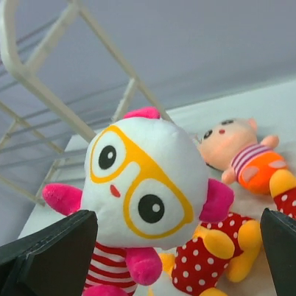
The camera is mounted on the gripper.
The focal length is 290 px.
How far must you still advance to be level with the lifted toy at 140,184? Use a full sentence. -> Along where the gripper points, the separation between its tips and the lifted toy at 140,184 is 47mm.
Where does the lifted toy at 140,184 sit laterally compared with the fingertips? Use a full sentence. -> Laterally, the lifted toy at 140,184 lies away from the gripper tips by 25mm to the left.
